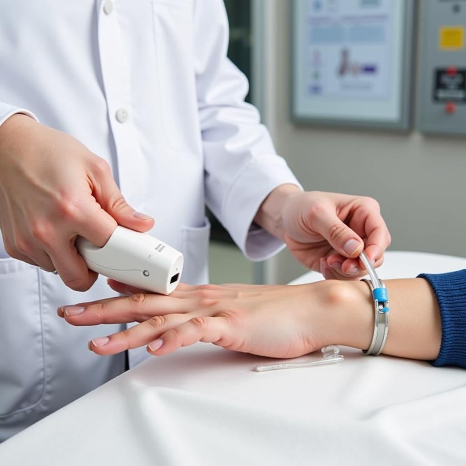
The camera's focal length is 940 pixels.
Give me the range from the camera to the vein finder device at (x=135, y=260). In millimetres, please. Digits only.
644
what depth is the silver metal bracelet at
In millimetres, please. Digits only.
691
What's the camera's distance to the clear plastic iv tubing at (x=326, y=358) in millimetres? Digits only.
674
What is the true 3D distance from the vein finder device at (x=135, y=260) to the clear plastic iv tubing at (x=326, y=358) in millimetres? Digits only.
154
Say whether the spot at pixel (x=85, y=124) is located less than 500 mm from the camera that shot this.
No
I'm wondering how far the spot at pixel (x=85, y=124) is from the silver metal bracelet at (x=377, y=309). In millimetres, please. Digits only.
287
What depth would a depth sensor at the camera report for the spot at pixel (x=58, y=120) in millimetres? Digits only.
769
